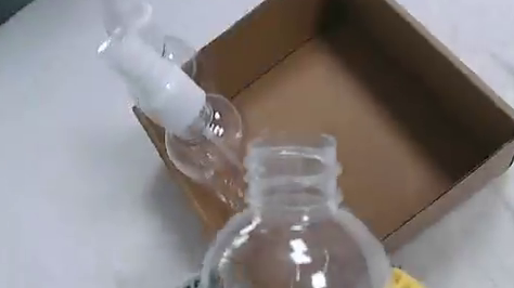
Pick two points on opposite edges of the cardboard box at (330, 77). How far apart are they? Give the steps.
True size ≈ 14.9 cm
Endpoints: (256, 9), (464, 199)
Size in the image = √((464 - 256)² + (199 - 9)²) = 282 px
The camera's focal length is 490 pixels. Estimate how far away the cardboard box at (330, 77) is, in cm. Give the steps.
Distance = focal length × true size / size in the image = 490 × 14.9 / 282 = 25.9 cm
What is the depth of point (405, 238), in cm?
25.0
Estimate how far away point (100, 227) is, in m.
0.304
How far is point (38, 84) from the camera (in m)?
0.338
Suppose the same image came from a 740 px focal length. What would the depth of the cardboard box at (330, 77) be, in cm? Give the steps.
Distance = focal length × true size / size in the image = 740 × 14.9 / 282 = 39.1 cm
